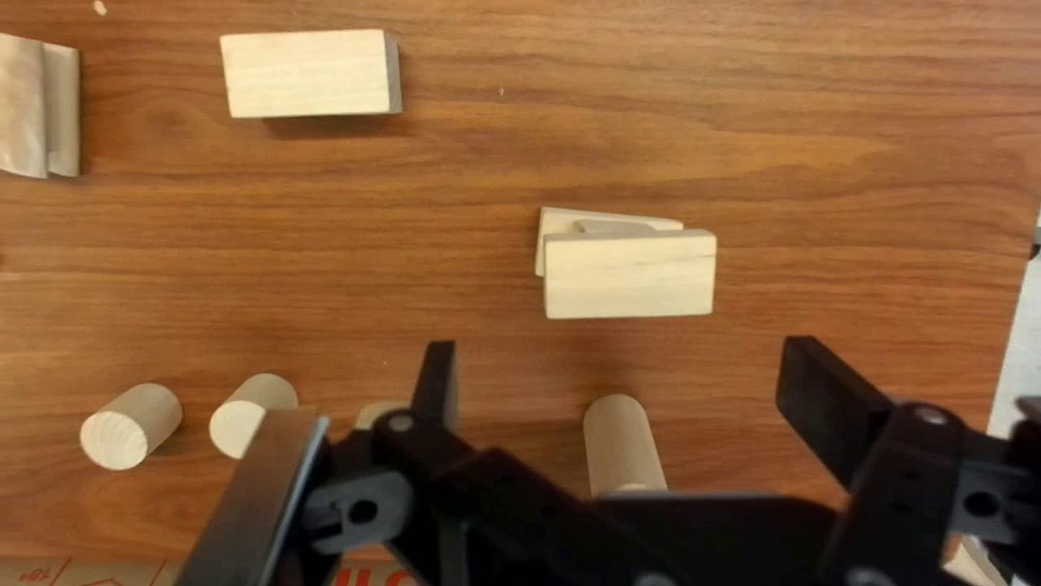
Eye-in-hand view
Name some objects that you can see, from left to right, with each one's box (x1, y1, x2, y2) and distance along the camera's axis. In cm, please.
1. rectangular wooden block: [43, 43, 81, 177], 24.2 cm
2. wooden cylinder: [80, 383, 182, 470], 26.0 cm
3. wooden cylinder: [209, 373, 298, 459], 25.7 cm
4. rectangular wooden block: [220, 29, 402, 118], 22.6 cm
5. rectangular wooden block: [535, 207, 683, 277], 25.2 cm
6. wooden cylinder: [583, 394, 667, 496], 25.4 cm

